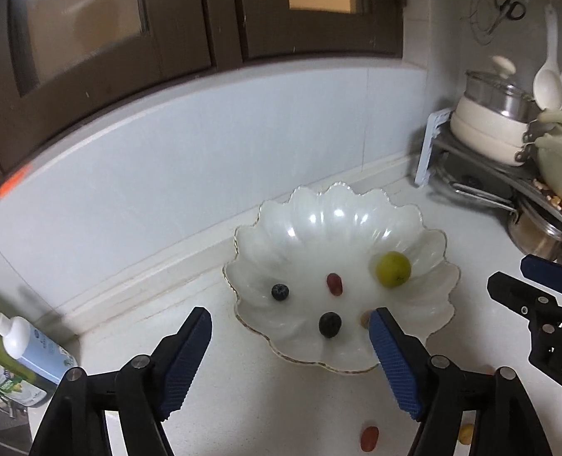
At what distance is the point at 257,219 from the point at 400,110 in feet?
1.128

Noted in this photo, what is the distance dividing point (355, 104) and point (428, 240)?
0.772 ft

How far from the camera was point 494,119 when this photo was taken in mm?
284

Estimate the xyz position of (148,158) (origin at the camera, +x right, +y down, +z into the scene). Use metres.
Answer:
(-0.150, -0.081, 0.256)

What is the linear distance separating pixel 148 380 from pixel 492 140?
0.501m

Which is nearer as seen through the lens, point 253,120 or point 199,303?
point 253,120

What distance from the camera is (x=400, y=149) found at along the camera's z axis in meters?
0.483

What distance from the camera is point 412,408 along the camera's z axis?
2.22 inches

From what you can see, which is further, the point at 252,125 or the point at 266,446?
the point at 252,125

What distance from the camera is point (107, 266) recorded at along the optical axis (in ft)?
0.963

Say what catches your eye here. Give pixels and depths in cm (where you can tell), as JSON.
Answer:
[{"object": "soap bottles", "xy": [22, 348]}, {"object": "counter", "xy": [147, 323], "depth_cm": 31.5}]

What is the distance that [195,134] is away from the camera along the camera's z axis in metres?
0.271

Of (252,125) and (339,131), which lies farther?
(339,131)

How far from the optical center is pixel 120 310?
12.73 inches

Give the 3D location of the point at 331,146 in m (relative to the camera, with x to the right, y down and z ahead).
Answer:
(0.080, -0.131, 0.389)

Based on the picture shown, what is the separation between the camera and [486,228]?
0.386m

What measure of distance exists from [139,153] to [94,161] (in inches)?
2.16

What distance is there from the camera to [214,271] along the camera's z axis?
377 millimetres
